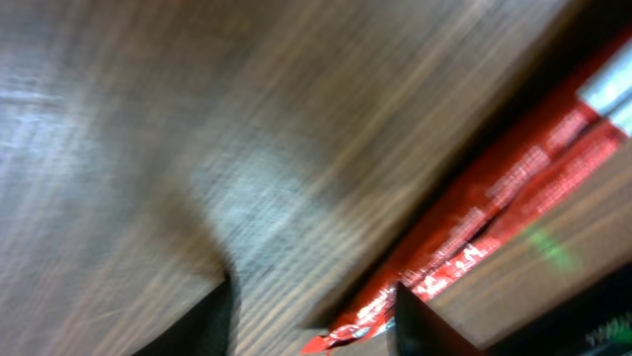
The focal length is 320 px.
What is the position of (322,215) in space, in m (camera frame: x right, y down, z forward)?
(0.003, 0.011, 0.088)

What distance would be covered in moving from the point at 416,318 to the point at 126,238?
0.07 meters

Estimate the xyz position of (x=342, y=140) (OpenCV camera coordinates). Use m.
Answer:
(0.007, -0.008, 0.073)

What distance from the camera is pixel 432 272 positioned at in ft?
0.33

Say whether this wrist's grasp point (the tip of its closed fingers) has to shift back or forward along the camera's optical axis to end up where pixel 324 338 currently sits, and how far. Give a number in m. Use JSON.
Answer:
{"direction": "forward", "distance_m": 0.041}

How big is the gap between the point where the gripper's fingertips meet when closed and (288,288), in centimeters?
1.5

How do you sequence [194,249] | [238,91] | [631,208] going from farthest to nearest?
1. [631,208]
2. [194,249]
3. [238,91]

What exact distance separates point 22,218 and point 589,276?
0.26 m

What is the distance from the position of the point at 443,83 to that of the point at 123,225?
0.08 metres

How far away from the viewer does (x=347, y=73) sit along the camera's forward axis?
0.207 feet

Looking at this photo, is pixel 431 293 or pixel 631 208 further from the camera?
pixel 631 208

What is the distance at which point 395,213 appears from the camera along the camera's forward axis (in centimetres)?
9.6

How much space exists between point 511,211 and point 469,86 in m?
0.04

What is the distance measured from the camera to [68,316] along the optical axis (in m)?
0.09

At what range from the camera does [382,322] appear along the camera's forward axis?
11.8 centimetres

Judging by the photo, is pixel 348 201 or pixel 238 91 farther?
pixel 348 201

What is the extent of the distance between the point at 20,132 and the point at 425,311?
0.09 meters

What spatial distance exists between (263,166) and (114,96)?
3.1 cm

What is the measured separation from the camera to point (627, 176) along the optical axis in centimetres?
12.3

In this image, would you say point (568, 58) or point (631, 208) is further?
point (631, 208)

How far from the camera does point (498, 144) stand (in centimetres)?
8.2

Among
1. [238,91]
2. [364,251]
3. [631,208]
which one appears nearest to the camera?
[238,91]

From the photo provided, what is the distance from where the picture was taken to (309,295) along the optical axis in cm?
11.4

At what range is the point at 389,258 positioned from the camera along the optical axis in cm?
10.5

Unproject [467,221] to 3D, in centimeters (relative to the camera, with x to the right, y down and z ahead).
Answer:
(4.2, 1.2, 8.7)

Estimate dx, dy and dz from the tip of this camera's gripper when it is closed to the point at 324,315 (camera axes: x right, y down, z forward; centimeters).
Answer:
(0.5, 2.0, 3.2)

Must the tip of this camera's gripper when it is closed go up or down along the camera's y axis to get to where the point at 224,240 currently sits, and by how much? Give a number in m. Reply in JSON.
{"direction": "up", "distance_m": 0.018}
